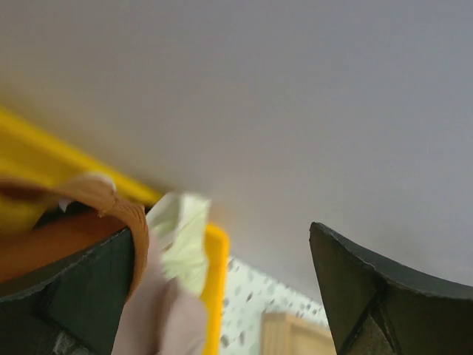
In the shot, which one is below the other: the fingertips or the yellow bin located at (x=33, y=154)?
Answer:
the fingertips
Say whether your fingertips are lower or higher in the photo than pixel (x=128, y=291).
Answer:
higher
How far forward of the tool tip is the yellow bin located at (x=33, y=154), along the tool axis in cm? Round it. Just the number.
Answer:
12
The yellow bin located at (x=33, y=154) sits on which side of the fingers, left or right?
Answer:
left
